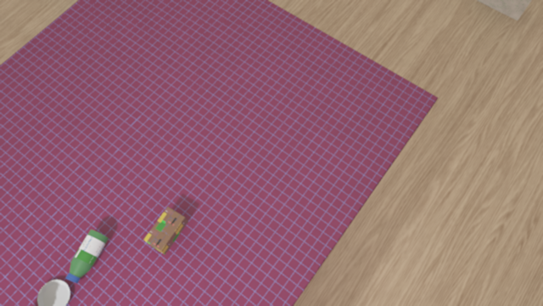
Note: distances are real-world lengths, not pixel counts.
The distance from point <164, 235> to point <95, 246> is 16.4 cm.
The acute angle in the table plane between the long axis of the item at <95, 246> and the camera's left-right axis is 67°.
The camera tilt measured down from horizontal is 65°.
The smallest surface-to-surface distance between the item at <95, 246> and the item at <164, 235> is 9.4 cm.
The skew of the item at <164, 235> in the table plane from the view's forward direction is 32°.
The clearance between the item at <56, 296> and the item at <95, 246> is 1.0 cm.
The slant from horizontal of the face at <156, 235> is 0°.
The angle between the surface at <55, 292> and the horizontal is 0°.
